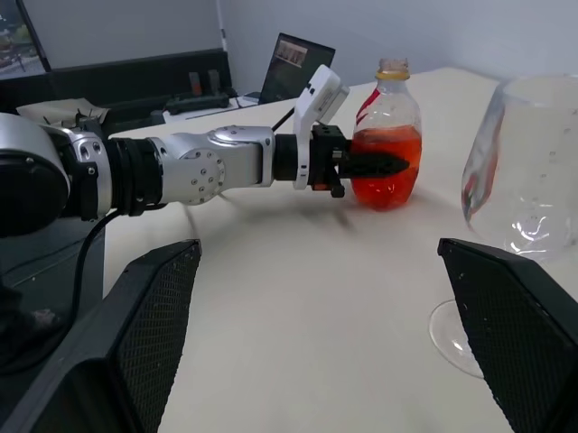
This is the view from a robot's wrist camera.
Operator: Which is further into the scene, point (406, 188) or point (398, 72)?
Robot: point (406, 188)
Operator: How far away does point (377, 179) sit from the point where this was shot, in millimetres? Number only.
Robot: 367
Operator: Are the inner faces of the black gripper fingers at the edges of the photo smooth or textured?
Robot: Textured
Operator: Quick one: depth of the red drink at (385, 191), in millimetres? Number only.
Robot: 374
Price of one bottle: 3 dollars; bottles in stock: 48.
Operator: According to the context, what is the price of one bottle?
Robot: 3 dollars
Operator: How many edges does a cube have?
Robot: A cube has twelve edges.
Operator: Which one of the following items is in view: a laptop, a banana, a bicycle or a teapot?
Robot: Laptop
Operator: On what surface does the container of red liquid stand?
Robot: A white table
